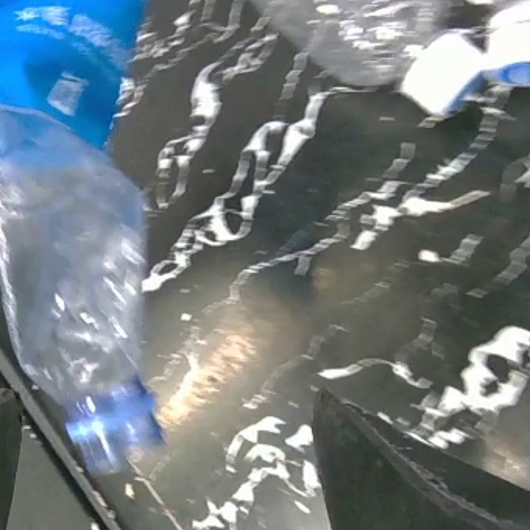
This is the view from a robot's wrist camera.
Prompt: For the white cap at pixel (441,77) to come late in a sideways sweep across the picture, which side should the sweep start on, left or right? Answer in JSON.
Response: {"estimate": "left"}

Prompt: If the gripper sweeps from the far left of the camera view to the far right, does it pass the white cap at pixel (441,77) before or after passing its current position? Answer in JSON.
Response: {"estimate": "after"}

